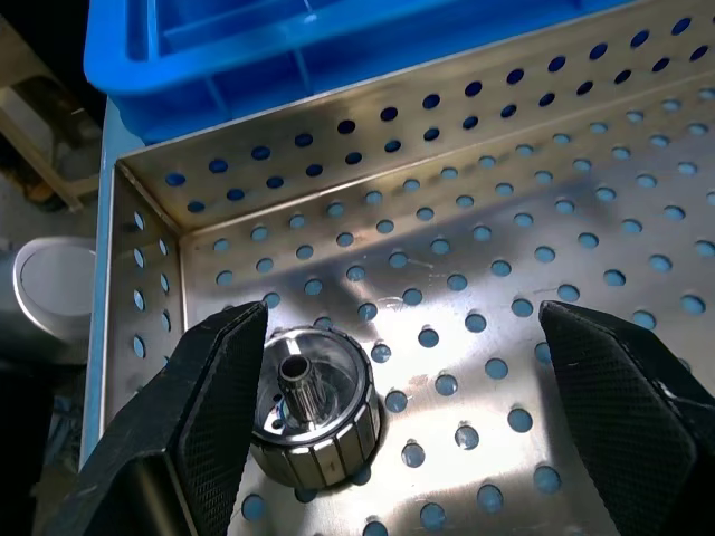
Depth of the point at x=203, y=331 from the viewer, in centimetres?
Maybe 7.9 cm.

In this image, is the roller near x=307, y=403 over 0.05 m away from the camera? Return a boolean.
True

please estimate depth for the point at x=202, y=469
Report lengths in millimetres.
It's 63 mm away.

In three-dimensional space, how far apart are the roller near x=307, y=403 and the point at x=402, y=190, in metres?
Roughly 0.089 m in a straight line.

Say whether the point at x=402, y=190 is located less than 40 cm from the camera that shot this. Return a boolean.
True

